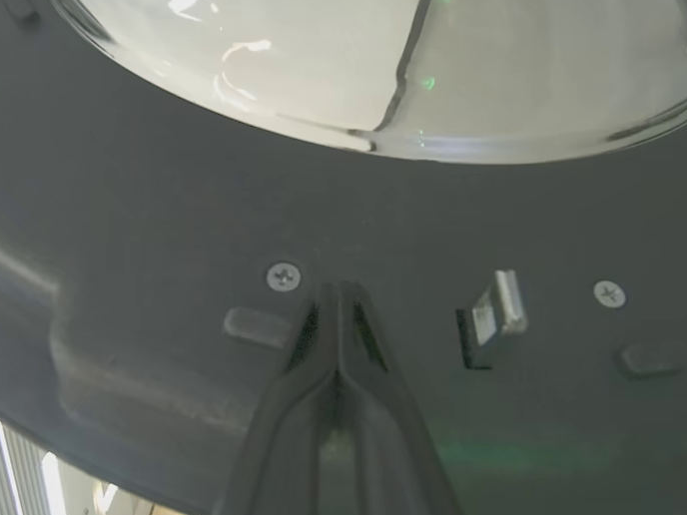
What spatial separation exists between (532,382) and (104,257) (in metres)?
0.090

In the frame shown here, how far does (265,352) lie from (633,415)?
7.3 cm

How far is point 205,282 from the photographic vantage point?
10.0cm

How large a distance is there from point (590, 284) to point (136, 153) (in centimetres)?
10.9

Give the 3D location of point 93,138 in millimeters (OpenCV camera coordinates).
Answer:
(-61, -29, 115)

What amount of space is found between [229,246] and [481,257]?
5.6 cm

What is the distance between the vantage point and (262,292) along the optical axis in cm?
10.1

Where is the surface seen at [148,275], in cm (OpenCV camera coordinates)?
(-3.9, 0.4, 9.9)

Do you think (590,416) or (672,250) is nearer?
(590,416)

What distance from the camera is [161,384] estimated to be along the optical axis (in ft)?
0.305

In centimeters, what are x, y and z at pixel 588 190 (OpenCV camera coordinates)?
(6.3, -1.7, 12.9)

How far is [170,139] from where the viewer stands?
4.68 inches

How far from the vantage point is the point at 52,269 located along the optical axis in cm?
9.7

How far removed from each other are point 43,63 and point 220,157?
5.5 cm

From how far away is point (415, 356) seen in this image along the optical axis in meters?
0.100

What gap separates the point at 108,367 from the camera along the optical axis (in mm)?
93

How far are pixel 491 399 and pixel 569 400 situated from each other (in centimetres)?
1.5

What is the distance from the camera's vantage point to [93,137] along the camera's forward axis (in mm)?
115

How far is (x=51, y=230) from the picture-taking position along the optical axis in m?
0.101
